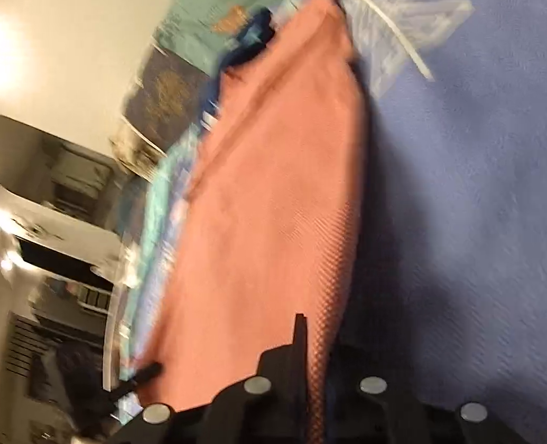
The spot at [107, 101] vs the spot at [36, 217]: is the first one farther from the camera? no
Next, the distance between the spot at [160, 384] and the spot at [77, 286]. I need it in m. 4.73 m
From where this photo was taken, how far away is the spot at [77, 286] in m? 4.08 m
